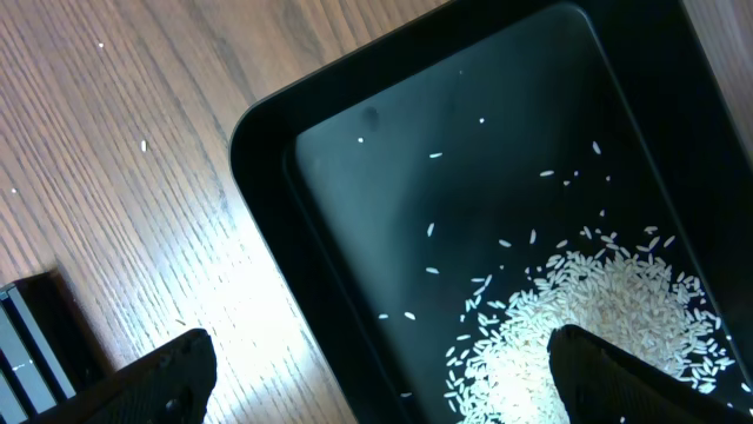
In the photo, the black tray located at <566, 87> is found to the right of the gripper.
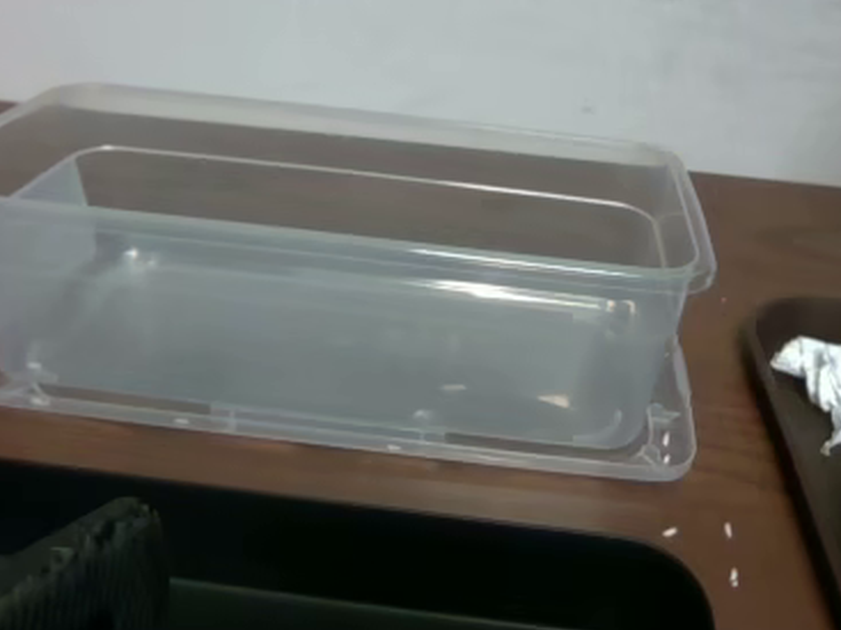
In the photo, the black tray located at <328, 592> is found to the left of the gripper.
